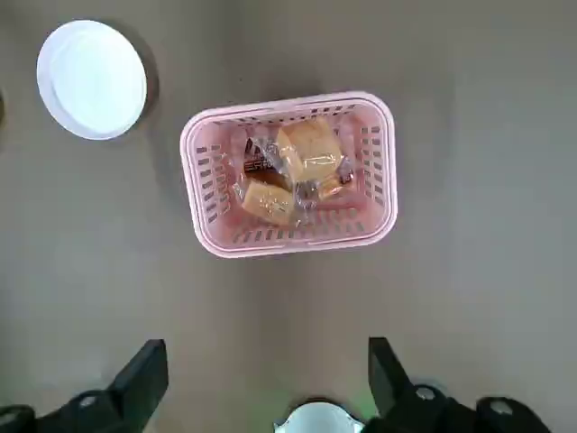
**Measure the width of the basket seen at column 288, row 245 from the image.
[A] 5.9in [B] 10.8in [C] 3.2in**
B

